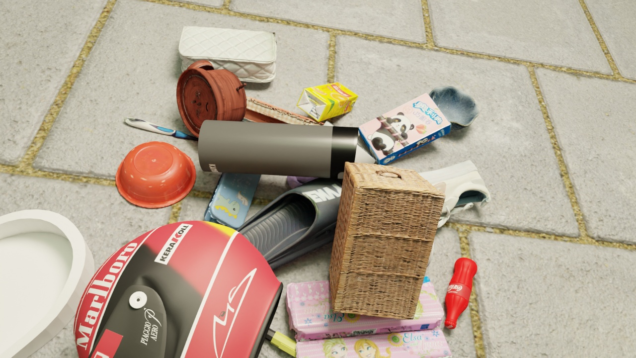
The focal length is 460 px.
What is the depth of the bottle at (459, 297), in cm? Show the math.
Edge pixels: (467, 257), (449, 329)
Real size ~ 11.7 cm
Size in the image = sqrt((467 - 449)**2 + (329 - 257)**2) = 74 px
Distance from the camera = focal length * real size / size in the image = 460 * 11.7 / 74 = 72.7 cm
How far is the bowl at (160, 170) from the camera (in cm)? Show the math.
Edge pixels: (115, 175), (196, 174)
Real size ~ 13.4 cm
Size in the image = sqrt((196 - 115)**2 + (175 - 174)**2) = 81 px
Distance from the camera = focal length * real size / size in the image = 460 * 13.4 / 81 = 76.1 cm
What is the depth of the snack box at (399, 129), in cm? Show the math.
Edge pixels: (367, 147), (440, 111)
Real size ~ 15.7 cm
Size in the image = sqrt((440 - 367)**2 + (147 - 111)**2) = 81 px
Distance from the camera = focal length * real size / size in the image = 460 * 15.7 / 81 = 89.2 cm
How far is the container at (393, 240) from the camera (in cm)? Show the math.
Edge pixels: (396, 168), (374, 316)
Real size ~ 20.7 cm
Size in the image = sqrt((396 - 374)**2 + (316 - 168)**2) = 150 px
Distance from the camera = focal length * real size / size in the image = 460 * 20.7 / 150 = 63.5 cm
